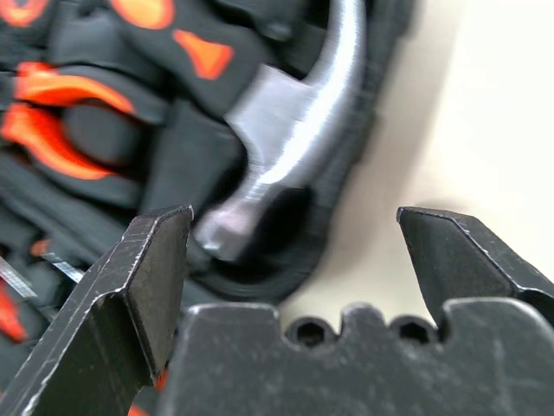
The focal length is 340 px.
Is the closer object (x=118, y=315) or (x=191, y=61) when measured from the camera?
(x=118, y=315)

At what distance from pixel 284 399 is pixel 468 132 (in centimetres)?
10.0

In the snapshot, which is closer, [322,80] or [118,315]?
[118,315]

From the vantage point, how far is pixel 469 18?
107mm

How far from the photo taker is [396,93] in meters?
0.11

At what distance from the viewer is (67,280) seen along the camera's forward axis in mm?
147

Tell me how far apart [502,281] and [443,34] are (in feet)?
0.27

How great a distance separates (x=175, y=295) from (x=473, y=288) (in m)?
0.07

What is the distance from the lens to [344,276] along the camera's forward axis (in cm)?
11.3

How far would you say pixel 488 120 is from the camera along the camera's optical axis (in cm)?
10.5

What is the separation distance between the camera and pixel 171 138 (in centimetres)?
12.3

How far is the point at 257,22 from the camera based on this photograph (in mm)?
108

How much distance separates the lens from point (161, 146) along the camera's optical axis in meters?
0.12

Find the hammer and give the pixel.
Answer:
(294,130)

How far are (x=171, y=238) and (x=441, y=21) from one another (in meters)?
0.11

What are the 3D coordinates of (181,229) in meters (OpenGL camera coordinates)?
(-0.025, -0.007, -0.094)

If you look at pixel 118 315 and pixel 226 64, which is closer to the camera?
pixel 118 315

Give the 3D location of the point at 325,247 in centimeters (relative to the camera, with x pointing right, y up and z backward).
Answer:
(1.8, -1.4, -11.5)
